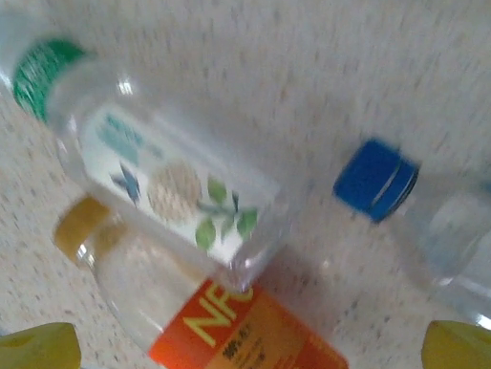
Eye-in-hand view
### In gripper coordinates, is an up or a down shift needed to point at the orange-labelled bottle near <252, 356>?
down

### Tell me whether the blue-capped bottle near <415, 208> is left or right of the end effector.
right

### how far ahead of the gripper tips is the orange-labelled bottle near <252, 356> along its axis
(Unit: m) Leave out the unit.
0.042

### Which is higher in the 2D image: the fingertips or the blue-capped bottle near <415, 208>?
the blue-capped bottle near <415, 208>

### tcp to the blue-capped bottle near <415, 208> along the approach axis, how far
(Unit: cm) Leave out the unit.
9.4

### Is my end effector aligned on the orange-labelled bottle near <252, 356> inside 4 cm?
nope

